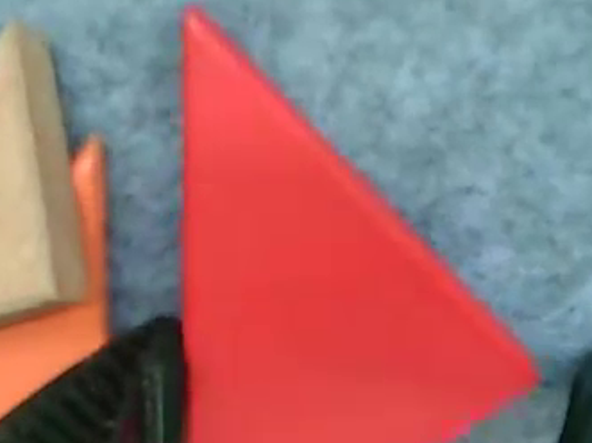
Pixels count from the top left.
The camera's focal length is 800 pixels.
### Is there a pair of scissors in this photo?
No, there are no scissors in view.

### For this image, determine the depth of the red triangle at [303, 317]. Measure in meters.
Approximately 0.104 m.

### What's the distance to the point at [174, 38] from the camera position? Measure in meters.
Approximately 0.099 m.

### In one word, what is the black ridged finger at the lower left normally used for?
Gripping

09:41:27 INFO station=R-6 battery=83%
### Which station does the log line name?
Station R-6

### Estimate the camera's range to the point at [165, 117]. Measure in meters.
Approximately 0.102 m.

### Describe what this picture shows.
A large red triangular piece lies on a mottled blue-grey surface, with a tan block and an orange piece to its left and black gripper parts at the lower edges.

